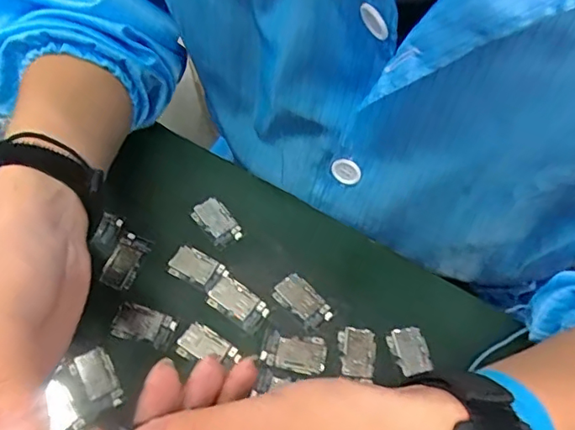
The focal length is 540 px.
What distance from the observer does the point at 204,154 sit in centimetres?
39.2

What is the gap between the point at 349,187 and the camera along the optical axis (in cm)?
36.0

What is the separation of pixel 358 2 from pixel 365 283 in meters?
0.171

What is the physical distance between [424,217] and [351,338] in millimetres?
91

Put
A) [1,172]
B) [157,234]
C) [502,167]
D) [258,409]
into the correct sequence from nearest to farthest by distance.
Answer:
[258,409], [1,172], [502,167], [157,234]

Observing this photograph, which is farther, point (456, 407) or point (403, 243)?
point (403, 243)

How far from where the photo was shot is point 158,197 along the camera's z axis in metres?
0.379

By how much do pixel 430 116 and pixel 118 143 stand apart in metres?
0.197

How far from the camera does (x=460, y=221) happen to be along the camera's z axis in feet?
1.121

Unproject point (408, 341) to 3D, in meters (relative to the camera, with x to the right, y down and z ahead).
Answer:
(0.073, 0.077, 0.327)

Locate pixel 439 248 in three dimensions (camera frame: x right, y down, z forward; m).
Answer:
(0.105, 0.023, 0.370)

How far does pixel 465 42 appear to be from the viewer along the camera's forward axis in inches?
9.03

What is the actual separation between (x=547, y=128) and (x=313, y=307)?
0.167m

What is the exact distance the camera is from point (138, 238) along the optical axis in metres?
0.363

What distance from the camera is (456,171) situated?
0.302m

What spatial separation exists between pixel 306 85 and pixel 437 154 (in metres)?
0.088

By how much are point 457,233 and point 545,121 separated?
11.1 cm

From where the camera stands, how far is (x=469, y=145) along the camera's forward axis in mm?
284

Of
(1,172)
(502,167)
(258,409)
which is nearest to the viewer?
(258,409)

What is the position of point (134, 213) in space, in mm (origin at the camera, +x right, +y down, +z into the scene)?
(-105, -1, 370)

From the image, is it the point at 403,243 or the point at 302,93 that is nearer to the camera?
the point at 302,93

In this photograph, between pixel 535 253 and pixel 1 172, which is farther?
pixel 535 253

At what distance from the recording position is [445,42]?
9.18 inches
